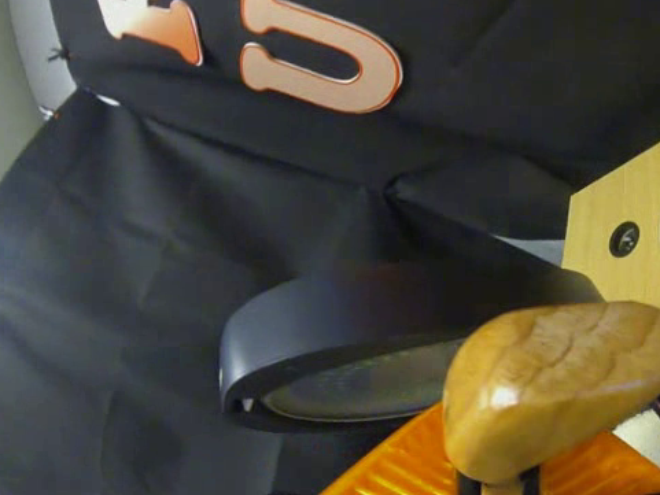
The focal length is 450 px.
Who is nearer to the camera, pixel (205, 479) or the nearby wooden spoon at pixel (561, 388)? The nearby wooden spoon at pixel (561, 388).
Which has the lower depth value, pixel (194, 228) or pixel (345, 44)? Pixel (345, 44).
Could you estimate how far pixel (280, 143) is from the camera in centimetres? 99.1cm.
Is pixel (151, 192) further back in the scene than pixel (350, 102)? Yes.
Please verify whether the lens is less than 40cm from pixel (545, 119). No.
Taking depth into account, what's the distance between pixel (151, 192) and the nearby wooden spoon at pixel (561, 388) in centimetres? 124.4cm.
